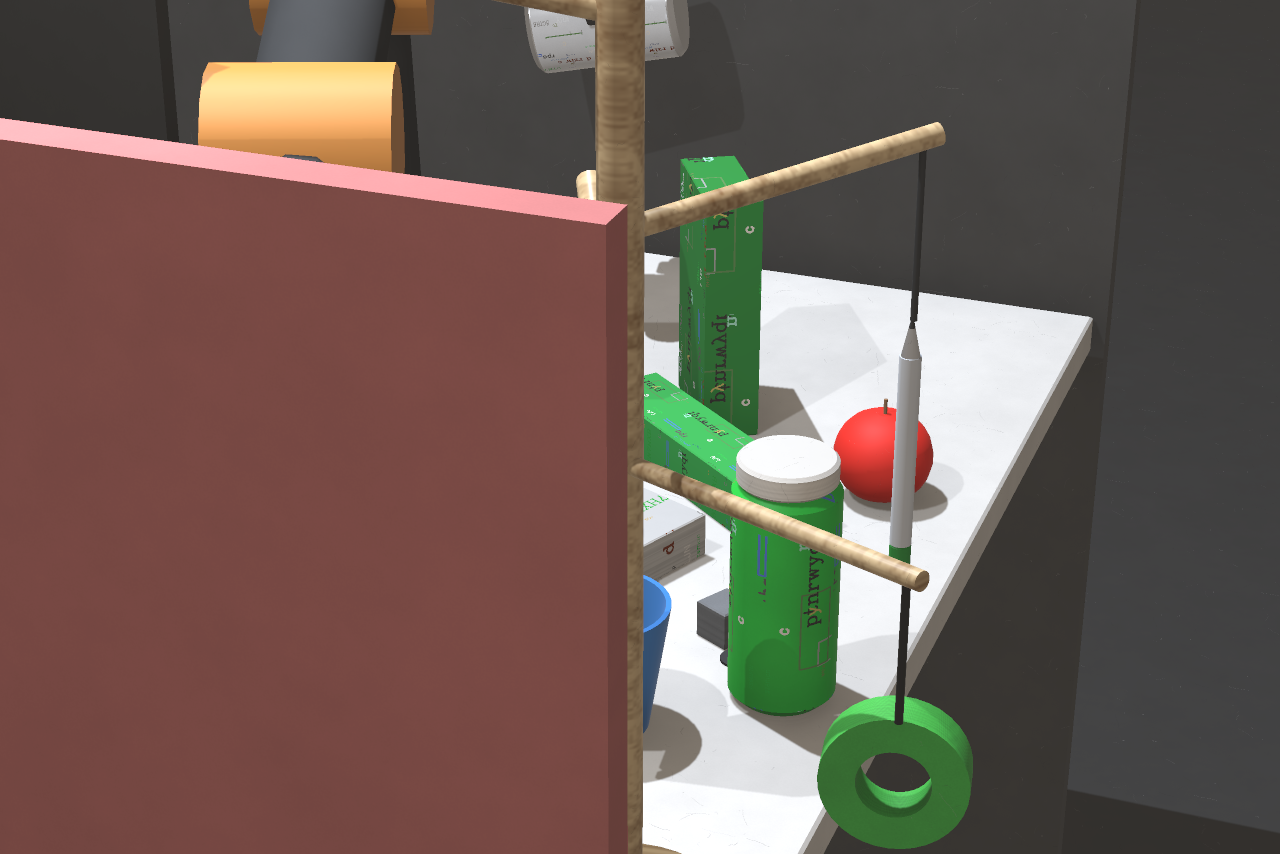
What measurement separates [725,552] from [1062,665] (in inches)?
22.59

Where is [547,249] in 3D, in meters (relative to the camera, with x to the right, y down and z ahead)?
(-0.031, -0.060, 0.828)

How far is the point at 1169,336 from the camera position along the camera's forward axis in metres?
3.366

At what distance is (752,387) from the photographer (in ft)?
5.528

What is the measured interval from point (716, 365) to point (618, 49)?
683 millimetres

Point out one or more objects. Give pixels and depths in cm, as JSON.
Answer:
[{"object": "box", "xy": [721, 297], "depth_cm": 165.1}, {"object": "pen", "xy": [905, 447], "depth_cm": 115.4}]

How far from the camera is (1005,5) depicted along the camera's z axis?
181.6cm

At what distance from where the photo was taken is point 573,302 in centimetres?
83.3

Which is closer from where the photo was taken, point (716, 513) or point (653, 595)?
point (653, 595)

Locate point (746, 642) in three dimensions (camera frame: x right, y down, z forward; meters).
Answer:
(0.059, 0.119, 1.363)

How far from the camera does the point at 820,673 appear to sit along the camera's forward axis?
1370 millimetres

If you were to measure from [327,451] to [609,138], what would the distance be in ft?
0.671

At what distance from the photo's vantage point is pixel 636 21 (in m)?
0.999

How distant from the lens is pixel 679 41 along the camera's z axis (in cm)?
179.3

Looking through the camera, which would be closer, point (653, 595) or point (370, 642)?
point (370, 642)

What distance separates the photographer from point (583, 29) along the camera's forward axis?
1789mm

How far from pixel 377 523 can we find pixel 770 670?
1.641 feet

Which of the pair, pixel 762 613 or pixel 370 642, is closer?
pixel 370 642
